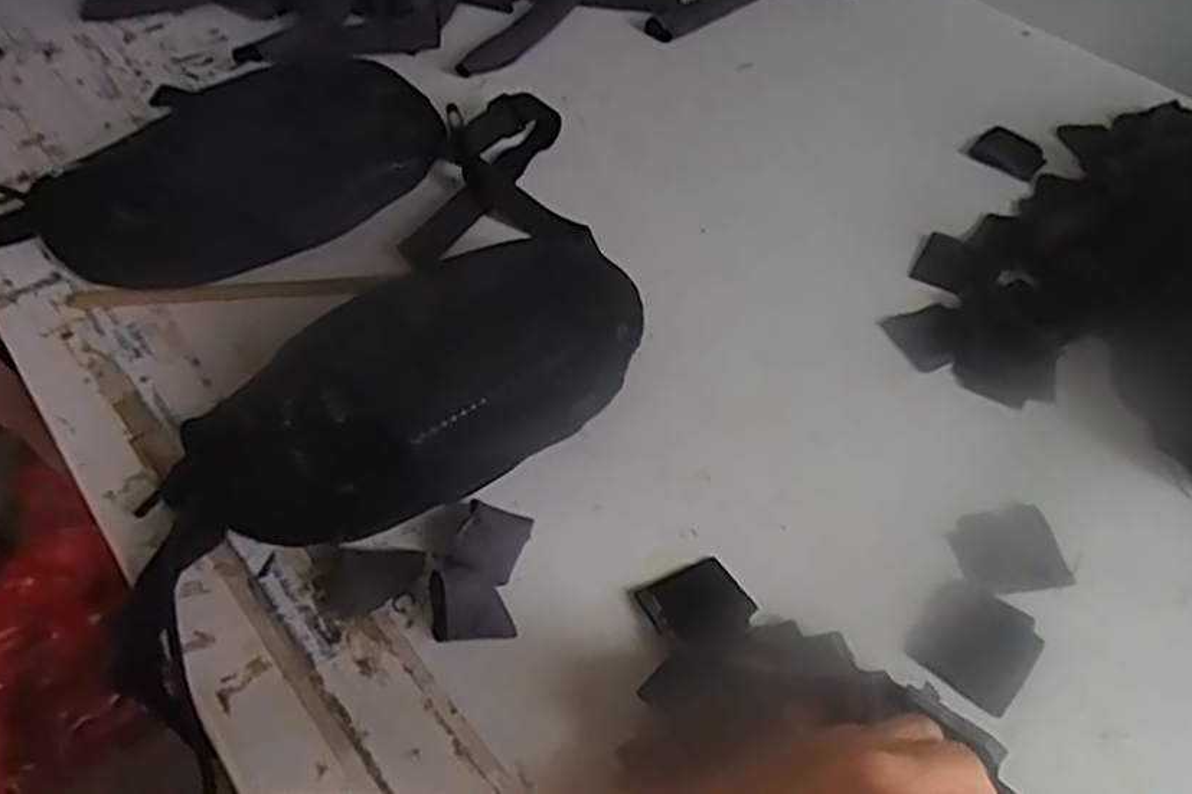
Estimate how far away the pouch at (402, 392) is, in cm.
50.8
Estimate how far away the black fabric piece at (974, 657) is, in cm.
43.7
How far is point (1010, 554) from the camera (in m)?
0.47
